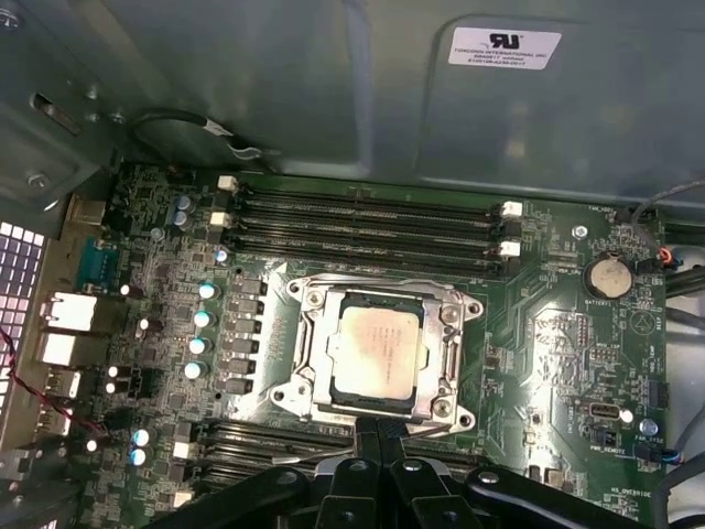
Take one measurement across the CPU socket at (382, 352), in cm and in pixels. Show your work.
Physical span ≈ 8.3 cm
Edge pixels: (297, 346), (460, 359)
Apparent span = sqrt((460 - 297)^2 + (359 - 346)^2) = 164 px
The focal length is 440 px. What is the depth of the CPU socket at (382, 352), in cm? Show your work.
Distance = focal length * physical span / apparent span = 440 * 8.3 / 164 = 22.3 cm
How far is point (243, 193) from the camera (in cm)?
24.0
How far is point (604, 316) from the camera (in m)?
0.224
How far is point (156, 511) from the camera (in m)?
0.219
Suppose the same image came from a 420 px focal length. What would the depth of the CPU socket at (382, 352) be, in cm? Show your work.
Distance = focal length * physical span / apparent span = 420 * 8.3 / 164 = 21.3 cm
